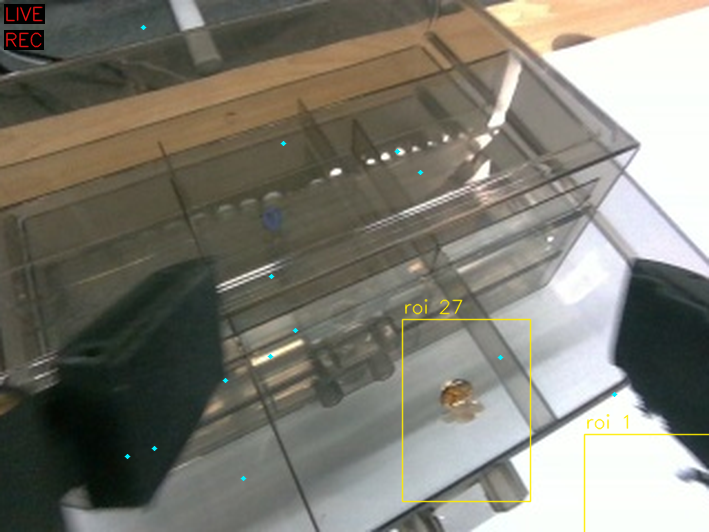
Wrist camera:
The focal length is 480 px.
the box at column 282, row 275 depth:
0.140 m
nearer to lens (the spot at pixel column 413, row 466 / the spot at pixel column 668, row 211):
the spot at pixel column 413, row 466
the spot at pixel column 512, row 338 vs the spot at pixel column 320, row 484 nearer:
the spot at pixel column 320, row 484
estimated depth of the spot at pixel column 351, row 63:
0.240 m
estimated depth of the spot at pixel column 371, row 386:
0.229 m
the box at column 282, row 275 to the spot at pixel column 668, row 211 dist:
0.261 m
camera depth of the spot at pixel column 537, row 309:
0.251 m
